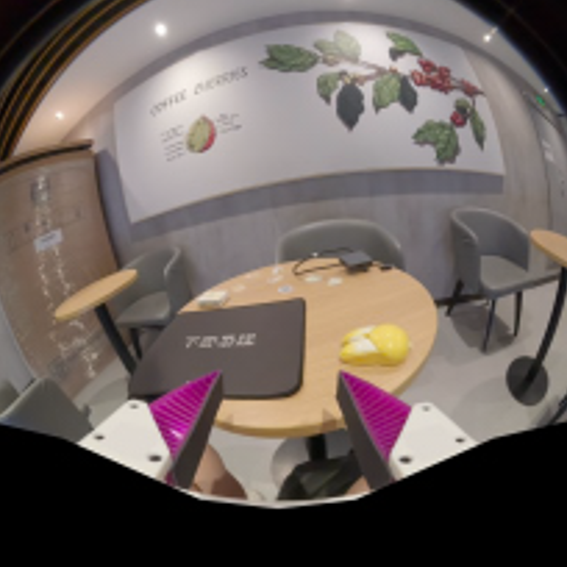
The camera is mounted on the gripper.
* **the surface at (87, 248) depth from viewpoint:** 4.8 ft.
* **distance between the surface at (357, 215) and the surface at (426, 223):** 1.7 ft.
* **viewer distance to the surface at (257, 371):** 1.0 ft.
* **the surface at (451, 173) depth estimate:** 4.0 ft.
* **the surface at (357, 215) depth:** 4.8 ft.
* **depth of the surface at (407, 140):** 3.8 ft.
* **estimated depth of the surface at (81, 287):** 4.7 ft.
* **the surface at (426, 223) depth estimate:** 4.7 ft.
